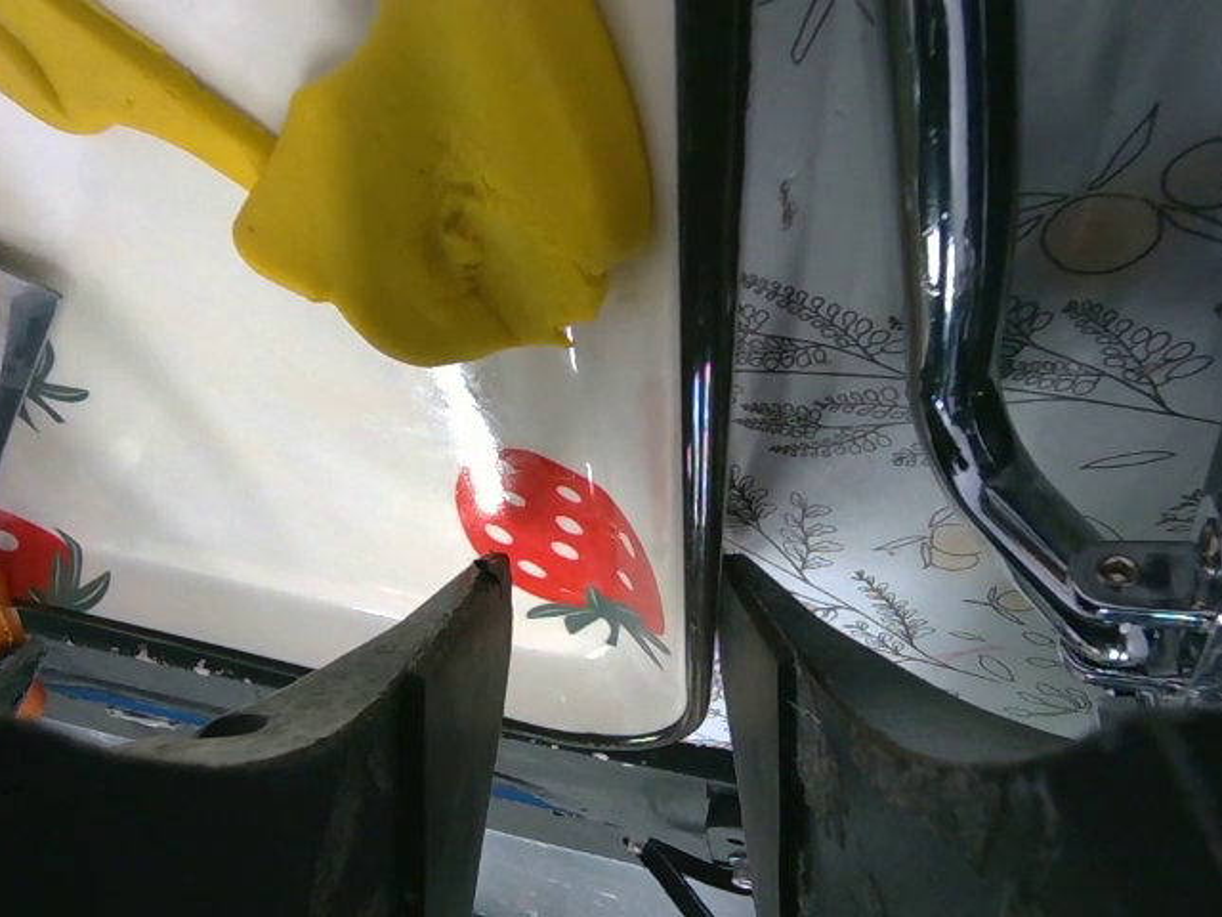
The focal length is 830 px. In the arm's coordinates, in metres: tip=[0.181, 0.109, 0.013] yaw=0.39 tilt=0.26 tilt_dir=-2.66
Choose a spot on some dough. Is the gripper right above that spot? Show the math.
Dough: at (449, 182)
Where the gripper would land: (619, 546)
Offset right in the image: about -0.017 m
Offset up in the image: about 0.076 m
Image right, in the arm's axes = (cos(yaw), sin(yaw)) = (cos(0.39), sin(0.39)) = (0.925, 0.380)
Image up, in the arm's axes = (-sin(yaw), cos(yaw)) = (-0.380, 0.925)
Move = offset right * image right + offset up * image up = -0.017 * (0.925, 0.380) + 0.076 * (-0.380, 0.925) = (-0.045, 0.064) m
Target = tip + move = (0.181, 0.109) + (-0.045, 0.064) = (0.136, 0.173) m
Distance to move = sqrt((-0.045)^2 + 0.064^2) = 0.078 m
Lined up (within 0.02 m)? 0.078 >= 0.02, so no
